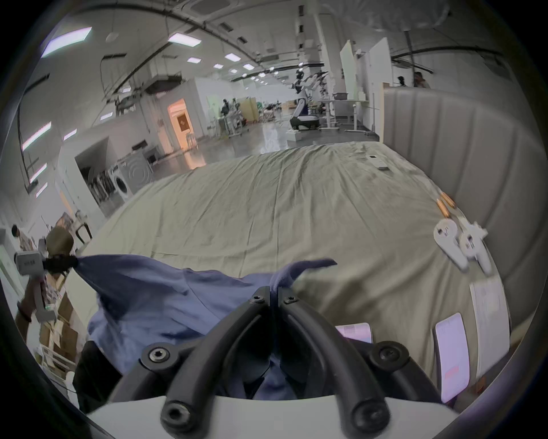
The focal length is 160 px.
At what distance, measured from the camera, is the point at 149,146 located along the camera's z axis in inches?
213.96

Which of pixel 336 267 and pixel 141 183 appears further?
pixel 141 183

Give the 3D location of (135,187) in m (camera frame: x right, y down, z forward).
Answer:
(-2.325, -0.534, 2.023)

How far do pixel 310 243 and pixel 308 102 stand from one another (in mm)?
4201

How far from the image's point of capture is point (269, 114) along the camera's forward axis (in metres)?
5.893

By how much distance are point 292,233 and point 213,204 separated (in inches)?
13.20

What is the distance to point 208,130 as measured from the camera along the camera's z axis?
5854 mm

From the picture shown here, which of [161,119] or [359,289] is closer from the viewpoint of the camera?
[359,289]

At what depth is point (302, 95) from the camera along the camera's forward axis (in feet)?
10.032

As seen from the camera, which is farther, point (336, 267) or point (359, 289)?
point (336, 267)

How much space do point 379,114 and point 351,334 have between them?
10.870 feet

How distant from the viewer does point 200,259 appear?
1.221ft

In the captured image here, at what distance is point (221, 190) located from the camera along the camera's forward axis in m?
0.649

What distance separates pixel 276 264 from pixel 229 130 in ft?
20.738

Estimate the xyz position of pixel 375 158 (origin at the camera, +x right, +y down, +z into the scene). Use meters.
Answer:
(0.462, -0.279, 0.610)

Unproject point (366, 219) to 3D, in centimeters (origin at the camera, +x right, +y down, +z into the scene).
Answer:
(23.3, -0.1, 36.5)

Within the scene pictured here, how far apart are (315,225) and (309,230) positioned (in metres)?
0.023

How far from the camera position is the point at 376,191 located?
17.34 inches

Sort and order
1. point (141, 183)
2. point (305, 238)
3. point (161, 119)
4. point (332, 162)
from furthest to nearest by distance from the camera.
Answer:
1. point (161, 119)
2. point (141, 183)
3. point (332, 162)
4. point (305, 238)

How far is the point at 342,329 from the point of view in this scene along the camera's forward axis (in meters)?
0.199

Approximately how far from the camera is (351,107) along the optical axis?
12.465 ft

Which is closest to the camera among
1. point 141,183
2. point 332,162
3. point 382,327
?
point 382,327

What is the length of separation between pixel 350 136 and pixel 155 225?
11.030 feet
